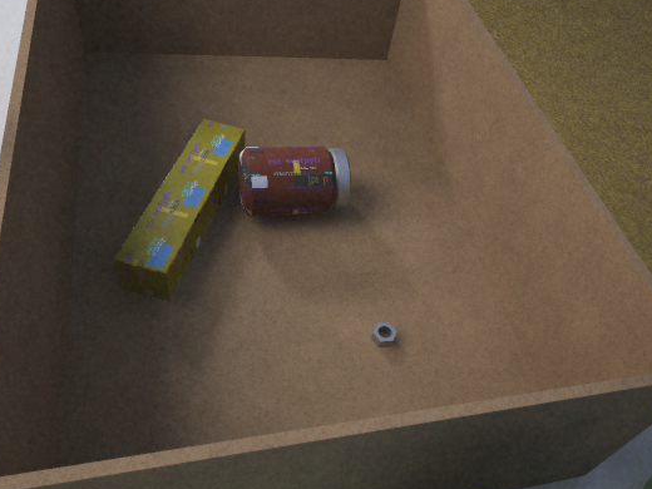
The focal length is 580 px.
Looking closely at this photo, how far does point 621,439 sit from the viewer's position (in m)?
0.40

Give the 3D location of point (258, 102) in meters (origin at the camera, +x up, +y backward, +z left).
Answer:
(0.171, -0.721, 0.080)

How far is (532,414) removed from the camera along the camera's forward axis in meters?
0.31

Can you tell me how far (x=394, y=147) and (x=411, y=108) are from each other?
3.17 inches

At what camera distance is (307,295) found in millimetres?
538

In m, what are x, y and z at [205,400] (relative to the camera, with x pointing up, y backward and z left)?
(-0.122, -0.458, 0.094)

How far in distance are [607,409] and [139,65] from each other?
0.64 m

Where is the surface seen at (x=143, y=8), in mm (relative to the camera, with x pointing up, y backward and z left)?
(274, -712, 211)

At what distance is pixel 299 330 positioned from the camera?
0.51m

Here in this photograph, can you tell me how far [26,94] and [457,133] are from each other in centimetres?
40.5

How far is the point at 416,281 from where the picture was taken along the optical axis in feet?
1.86

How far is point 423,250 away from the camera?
595 mm

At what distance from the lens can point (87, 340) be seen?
1.576 ft

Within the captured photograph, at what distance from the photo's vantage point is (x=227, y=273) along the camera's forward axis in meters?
0.54

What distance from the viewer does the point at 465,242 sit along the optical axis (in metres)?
0.61
